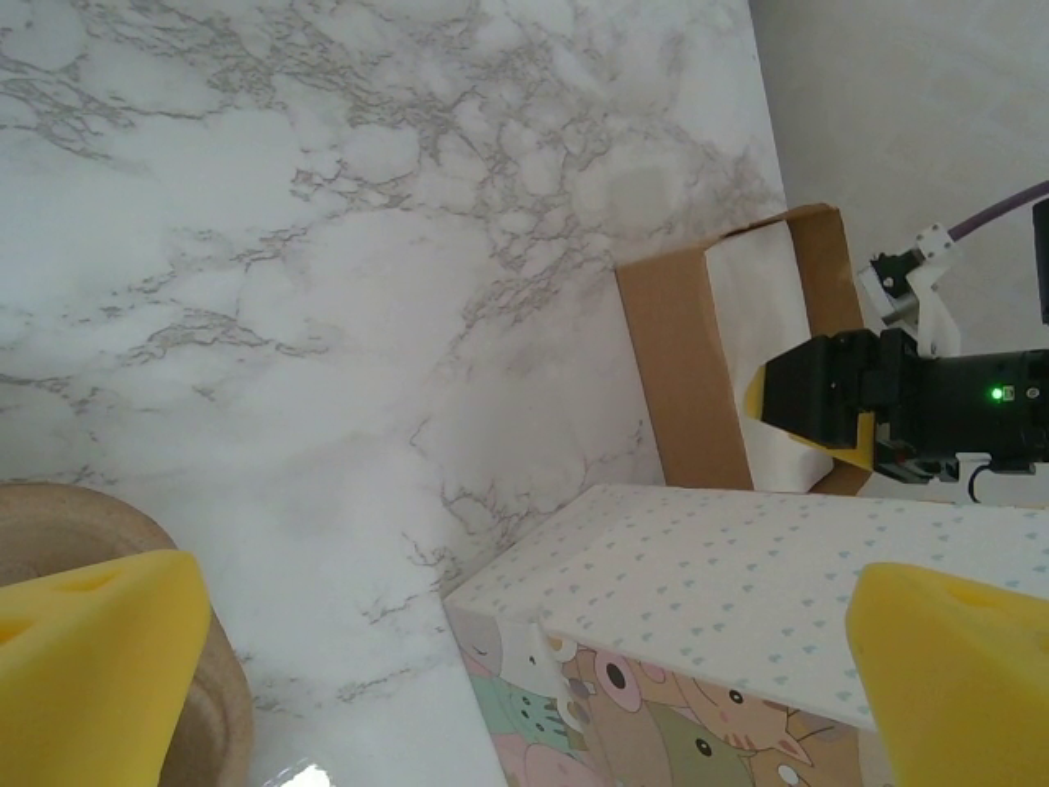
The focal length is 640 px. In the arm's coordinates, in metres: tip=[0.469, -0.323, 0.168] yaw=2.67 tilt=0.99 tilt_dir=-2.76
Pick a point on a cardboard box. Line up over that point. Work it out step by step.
Cardboard box: at (667, 299)
Spot straight below the gripper: (189, 536)
Error right in the picture ≈ 0.219 m
Error up in the picture ≈ 0.119 m
Picture right, in the arm's axes = (cos(yaw), sin(yaw)) = (cos(2.67), sin(2.67)) = (-0.891, 0.454)
Picture up, in the arm's axes = (-sin(yaw), cos(yaw)) = (-0.454, -0.891)
Move = error right * picture right + error up * picture up = 0.219 * (-0.891, 0.454) + 0.119 * (-0.454, -0.891) = (-0.249, -0.007) m
New position = tip + move = (0.469, -0.323) + (-0.249, -0.007) = (0.220, -0.330) m
Distance to move = sqrt((-0.249)^2 + (-0.007)^2) = 0.249 m
Lined up already (within 0.02 m)? 0.249 >= 0.02, so no
